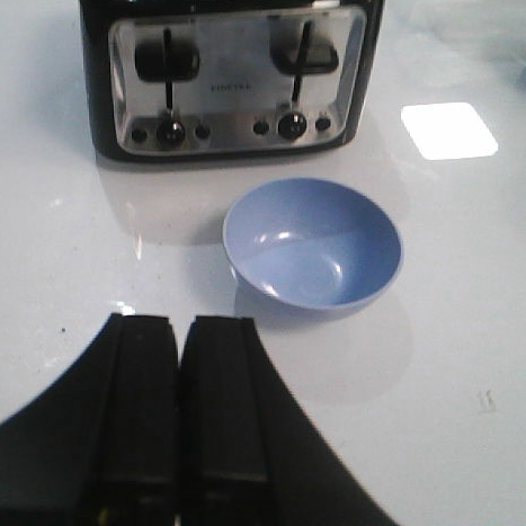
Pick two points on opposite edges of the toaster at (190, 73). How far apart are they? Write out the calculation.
Real size ≈ 24.8 cm
Edge pixels: (86, 73), (370, 73)
Size in the image = 370 - 86 = 284 px
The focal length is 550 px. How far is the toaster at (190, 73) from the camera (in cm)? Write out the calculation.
Depth = focal length * real size / size in the image = 550 * 24.8 / 284 = 48.0 cm
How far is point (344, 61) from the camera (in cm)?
47.7
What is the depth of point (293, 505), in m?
0.067
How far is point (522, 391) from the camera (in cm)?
39.2
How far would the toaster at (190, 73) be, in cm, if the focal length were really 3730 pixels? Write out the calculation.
Depth = focal length * real size / size in the image = 3730 * 24.8 / 284 = 325.7 cm
